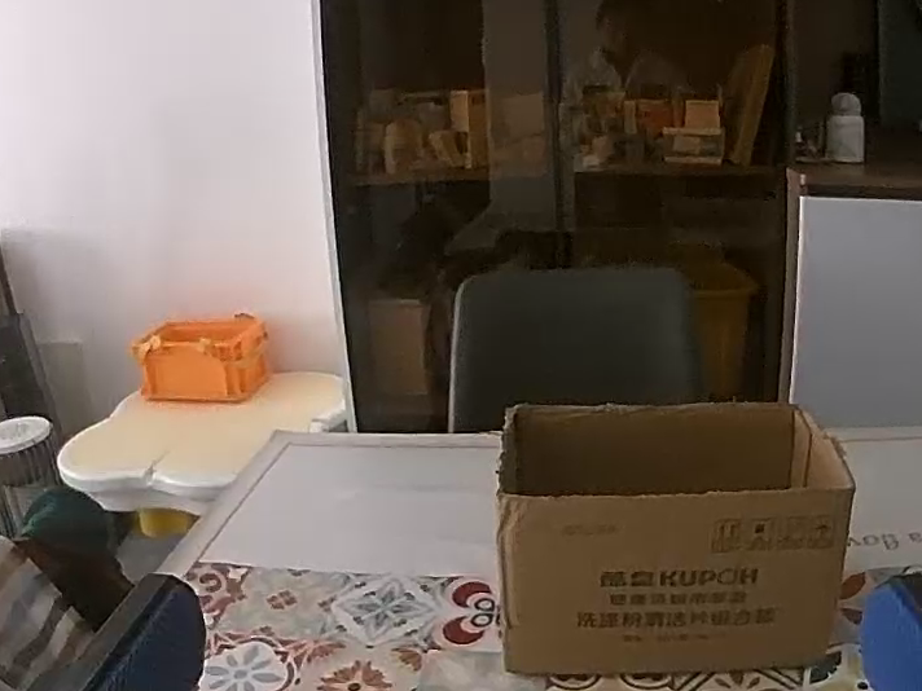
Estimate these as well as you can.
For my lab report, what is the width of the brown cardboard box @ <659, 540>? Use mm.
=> Around 226 mm across.
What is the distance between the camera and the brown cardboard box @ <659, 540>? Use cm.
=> Close to 48.6 cm.
